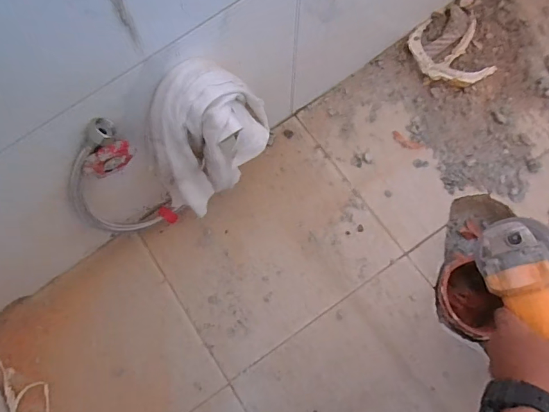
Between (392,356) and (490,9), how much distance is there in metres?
0.600

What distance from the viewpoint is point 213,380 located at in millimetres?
537

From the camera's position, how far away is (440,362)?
0.544m

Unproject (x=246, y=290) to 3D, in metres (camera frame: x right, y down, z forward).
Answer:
(-0.039, 0.117, 0.567)

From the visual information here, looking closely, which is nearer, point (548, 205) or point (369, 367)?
point (369, 367)

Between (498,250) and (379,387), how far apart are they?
0.738ft

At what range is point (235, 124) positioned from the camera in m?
0.382

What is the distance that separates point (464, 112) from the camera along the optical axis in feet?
2.139

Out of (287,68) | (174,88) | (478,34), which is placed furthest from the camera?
(478,34)

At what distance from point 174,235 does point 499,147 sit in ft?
1.667

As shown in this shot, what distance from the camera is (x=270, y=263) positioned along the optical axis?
578mm

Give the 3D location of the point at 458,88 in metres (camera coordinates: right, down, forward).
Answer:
(0.292, -0.186, 0.664)

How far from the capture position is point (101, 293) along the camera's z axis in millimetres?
571

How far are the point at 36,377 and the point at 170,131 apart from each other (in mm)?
401

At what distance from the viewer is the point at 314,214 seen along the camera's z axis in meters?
0.601

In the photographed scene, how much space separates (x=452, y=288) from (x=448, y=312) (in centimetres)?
7.4

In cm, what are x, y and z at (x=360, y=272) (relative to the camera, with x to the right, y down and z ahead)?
(11.9, 9.3, 57.6)

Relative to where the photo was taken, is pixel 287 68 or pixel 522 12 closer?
pixel 287 68

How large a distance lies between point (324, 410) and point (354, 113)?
0.432m

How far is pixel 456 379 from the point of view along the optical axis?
0.538m

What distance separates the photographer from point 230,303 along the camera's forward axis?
1.844ft

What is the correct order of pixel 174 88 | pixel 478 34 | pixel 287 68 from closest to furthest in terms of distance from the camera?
pixel 174 88, pixel 287 68, pixel 478 34

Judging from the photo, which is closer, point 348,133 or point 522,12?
point 348,133
